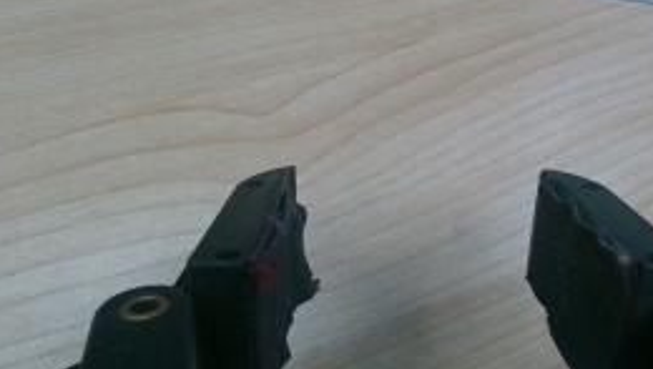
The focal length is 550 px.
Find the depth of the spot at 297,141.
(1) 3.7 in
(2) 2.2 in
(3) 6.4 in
(3) 6.4 in

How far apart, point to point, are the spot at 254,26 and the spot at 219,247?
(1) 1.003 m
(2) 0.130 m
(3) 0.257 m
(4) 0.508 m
(2) 0.130 m

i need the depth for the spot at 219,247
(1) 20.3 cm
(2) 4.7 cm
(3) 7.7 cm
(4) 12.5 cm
(3) 7.7 cm

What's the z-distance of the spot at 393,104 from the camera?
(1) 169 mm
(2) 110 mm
(1) 169 mm

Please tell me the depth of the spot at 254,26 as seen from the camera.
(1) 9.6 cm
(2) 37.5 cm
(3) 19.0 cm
(3) 19.0 cm

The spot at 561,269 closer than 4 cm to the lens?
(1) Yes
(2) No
(2) No

